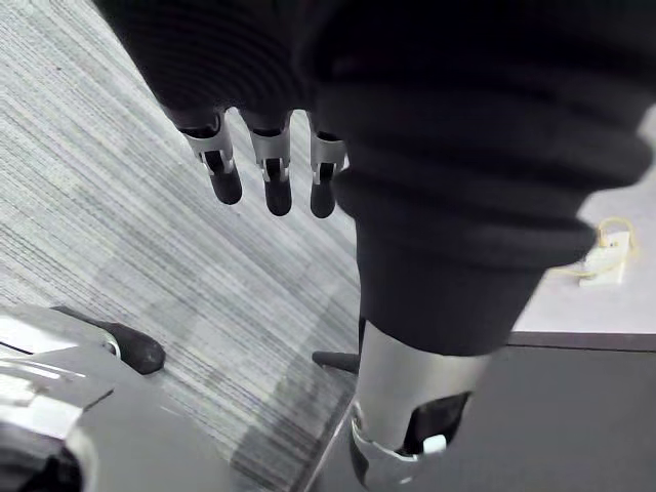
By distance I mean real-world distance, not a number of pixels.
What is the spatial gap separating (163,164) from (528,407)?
641 millimetres

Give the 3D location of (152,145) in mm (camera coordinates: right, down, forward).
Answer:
(-334, -200, 567)

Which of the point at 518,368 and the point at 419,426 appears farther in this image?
the point at 518,368

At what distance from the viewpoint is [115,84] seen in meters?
0.549

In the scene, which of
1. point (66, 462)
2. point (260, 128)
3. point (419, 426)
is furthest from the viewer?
point (260, 128)

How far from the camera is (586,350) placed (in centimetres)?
24.7

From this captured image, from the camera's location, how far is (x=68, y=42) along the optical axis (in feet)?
1.709

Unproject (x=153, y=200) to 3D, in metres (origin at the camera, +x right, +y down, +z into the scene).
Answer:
(-0.327, -0.097, 0.558)

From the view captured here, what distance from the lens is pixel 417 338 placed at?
0.061 metres

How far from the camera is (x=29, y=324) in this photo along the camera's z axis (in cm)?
23.3

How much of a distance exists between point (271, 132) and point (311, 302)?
1.852ft

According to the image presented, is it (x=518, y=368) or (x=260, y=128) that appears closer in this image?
(x=260, y=128)

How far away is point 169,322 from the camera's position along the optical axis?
548 mm

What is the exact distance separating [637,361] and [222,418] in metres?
0.596

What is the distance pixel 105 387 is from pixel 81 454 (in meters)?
0.059

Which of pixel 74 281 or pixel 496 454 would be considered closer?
pixel 496 454

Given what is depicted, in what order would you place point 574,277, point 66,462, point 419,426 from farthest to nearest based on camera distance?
point 574,277 → point 66,462 → point 419,426

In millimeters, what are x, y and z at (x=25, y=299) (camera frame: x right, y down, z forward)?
(-461, 67, 459)

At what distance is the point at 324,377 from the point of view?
68.3 cm

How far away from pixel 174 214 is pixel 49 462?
1.765ft

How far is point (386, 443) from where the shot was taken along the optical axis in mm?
71

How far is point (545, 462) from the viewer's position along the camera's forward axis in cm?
21.9

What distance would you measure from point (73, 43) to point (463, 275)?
2.490 ft
